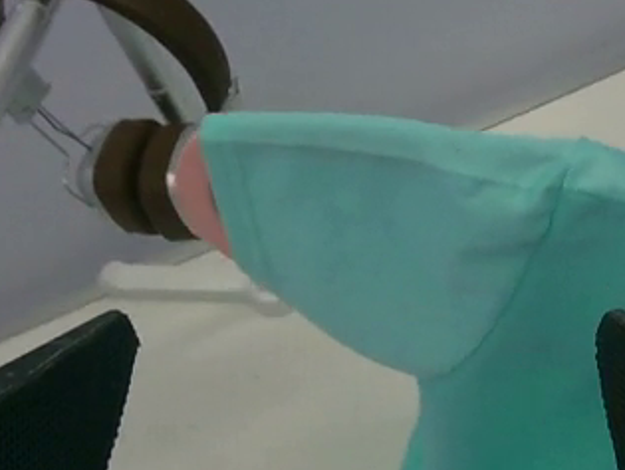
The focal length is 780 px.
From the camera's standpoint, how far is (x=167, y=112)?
0.558m

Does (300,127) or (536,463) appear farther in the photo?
(536,463)

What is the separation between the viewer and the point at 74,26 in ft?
2.172

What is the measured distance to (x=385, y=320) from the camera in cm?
30.9

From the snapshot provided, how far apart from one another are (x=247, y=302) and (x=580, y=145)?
572mm

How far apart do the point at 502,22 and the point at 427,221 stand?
1.968ft

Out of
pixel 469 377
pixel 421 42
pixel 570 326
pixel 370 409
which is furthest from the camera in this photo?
pixel 421 42

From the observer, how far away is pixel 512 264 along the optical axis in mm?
266

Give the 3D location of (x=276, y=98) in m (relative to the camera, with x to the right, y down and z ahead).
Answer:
(-0.034, -0.136, 0.780)

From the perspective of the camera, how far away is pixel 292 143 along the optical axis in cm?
28.7

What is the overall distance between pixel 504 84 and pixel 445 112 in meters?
0.077

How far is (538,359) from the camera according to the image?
292 mm

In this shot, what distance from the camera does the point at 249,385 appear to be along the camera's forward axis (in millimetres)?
735

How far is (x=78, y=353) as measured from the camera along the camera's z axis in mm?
125

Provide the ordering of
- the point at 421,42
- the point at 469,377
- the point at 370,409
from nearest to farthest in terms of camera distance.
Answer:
1. the point at 469,377
2. the point at 370,409
3. the point at 421,42

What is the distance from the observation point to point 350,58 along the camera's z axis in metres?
0.773

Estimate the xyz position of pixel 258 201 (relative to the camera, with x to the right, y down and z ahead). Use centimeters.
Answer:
(-2.0, -1.3, 30.1)

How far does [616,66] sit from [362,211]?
69.7cm

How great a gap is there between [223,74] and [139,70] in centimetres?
10.5

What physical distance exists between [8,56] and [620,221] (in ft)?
0.988

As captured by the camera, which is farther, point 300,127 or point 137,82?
point 137,82

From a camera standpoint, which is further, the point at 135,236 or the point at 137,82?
the point at 135,236

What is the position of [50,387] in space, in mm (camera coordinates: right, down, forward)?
(-38, 22, 117)
